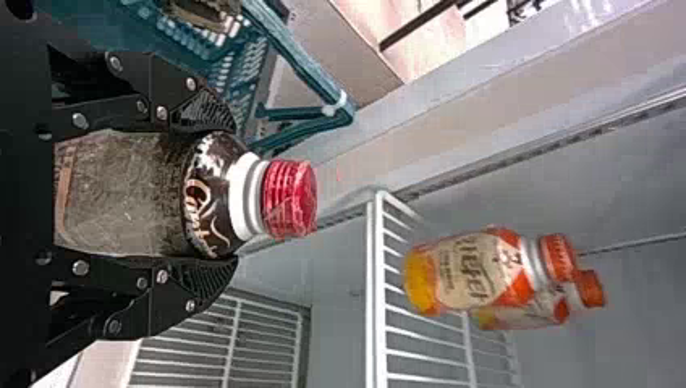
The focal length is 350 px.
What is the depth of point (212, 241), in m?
0.144
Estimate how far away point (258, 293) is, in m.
0.720
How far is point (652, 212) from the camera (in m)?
0.373
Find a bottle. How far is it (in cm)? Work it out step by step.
Position in the image: (482, 269)
Endpoints: (405, 278), (574, 258)
Apparent size = sqrt((574 - 405)^2 + (278 - 258)^2) = 170 px
Physical size: about 12.8 cm
Distance from the camera = focal length * physical size / apparent size = 350 * 12.8 / 170 = 26.4 cm
